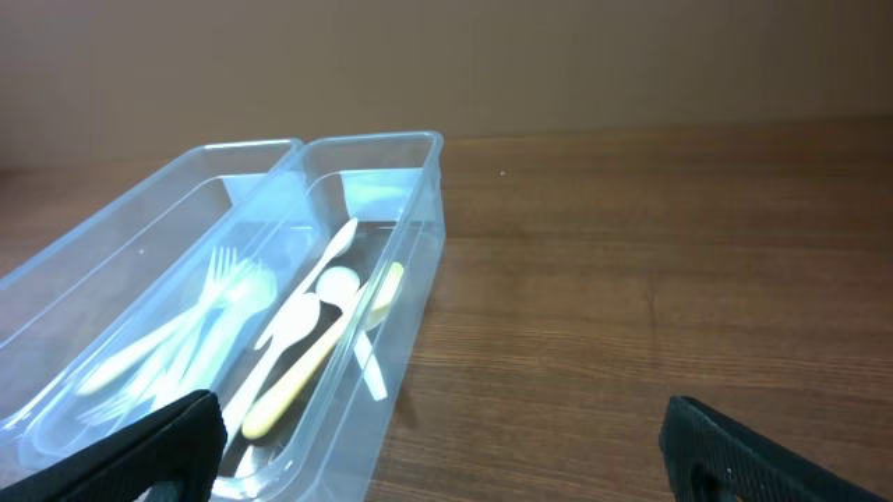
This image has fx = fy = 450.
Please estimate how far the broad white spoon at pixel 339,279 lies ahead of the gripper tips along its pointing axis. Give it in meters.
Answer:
0.277
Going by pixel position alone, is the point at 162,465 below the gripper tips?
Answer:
yes
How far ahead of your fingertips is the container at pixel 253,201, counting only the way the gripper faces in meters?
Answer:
0.292
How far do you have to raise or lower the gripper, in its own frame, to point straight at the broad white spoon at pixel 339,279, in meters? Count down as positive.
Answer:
0.117
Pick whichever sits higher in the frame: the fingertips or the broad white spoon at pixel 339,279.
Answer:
the broad white spoon at pixel 339,279
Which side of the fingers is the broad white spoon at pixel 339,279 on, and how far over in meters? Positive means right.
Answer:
-0.092
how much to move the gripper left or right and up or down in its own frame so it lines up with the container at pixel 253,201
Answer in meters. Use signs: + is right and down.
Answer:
[-0.162, 0.051]
